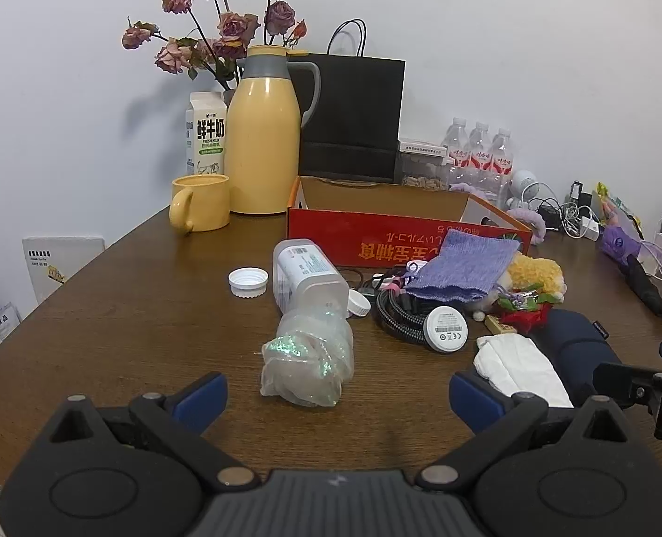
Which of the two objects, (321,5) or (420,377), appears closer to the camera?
(420,377)

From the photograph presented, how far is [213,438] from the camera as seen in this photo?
18.8cm

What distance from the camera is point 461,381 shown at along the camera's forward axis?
0.122 m

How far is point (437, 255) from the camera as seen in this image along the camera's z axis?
1.404 ft

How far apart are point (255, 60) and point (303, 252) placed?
443 millimetres

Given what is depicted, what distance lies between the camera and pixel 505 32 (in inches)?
26.44

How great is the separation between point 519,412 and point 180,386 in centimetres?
22.3

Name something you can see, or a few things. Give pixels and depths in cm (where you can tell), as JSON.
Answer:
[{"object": "yellow thermos", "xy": [262, 131], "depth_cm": 56.1}, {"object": "crumpled iridescent bag", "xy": [306, 367], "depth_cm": 19.5}, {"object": "clear plastic jar", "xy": [306, 271]}, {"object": "brown table", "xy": [108, 313], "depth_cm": 30.0}, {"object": "black paper bag", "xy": [353, 117], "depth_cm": 69.3}, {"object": "open red cardboard box", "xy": [388, 246], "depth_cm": 42.1}]

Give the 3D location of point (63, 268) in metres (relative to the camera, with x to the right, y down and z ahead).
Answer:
(-0.917, -0.014, 0.940)

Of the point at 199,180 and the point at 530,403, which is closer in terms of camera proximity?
the point at 530,403

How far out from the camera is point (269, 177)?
0.596m

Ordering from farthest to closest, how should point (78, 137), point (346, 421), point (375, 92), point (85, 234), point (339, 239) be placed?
point (85, 234), point (78, 137), point (375, 92), point (339, 239), point (346, 421)

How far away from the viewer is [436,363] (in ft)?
0.890

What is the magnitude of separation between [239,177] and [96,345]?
41.2 cm

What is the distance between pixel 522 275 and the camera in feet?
1.112

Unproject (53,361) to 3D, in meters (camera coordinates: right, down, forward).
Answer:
(-0.241, 0.076, 0.223)

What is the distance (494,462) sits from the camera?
0.200 ft

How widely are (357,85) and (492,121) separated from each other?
1.234 feet
